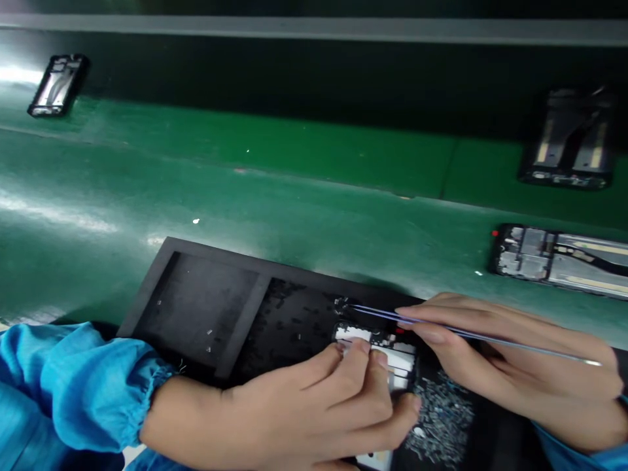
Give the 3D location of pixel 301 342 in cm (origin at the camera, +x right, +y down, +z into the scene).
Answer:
(-1.4, 15.2, 23.1)

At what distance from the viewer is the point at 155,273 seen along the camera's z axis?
0.190 m

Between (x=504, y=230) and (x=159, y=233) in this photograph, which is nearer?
(x=159, y=233)

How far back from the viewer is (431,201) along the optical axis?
312 millimetres

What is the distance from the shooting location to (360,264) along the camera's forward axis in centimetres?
27.5

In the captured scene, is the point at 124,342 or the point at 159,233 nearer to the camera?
the point at 124,342

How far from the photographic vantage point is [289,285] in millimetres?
240

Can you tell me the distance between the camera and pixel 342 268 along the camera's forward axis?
0.269m

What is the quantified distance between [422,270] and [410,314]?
115 millimetres

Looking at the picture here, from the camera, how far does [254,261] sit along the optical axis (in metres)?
0.224

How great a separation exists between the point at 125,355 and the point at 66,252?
221 millimetres

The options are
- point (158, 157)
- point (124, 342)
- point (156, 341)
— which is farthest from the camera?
point (158, 157)

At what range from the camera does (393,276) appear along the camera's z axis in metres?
0.280

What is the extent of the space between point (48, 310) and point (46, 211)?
0.644ft

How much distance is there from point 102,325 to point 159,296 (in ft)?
0.323

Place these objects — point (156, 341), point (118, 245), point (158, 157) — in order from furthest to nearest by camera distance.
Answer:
point (158, 157) → point (118, 245) → point (156, 341)

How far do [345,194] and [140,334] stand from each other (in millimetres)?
339

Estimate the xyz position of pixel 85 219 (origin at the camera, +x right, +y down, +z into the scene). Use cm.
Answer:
(-32.1, -3.2, 20.8)

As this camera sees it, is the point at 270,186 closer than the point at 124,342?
No

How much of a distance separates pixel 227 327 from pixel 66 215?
1.046 ft

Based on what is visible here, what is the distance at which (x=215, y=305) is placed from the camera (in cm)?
21.6

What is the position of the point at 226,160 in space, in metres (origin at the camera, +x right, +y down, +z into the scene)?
(-0.119, -0.141, 0.275)

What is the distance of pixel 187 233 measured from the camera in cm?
23.6
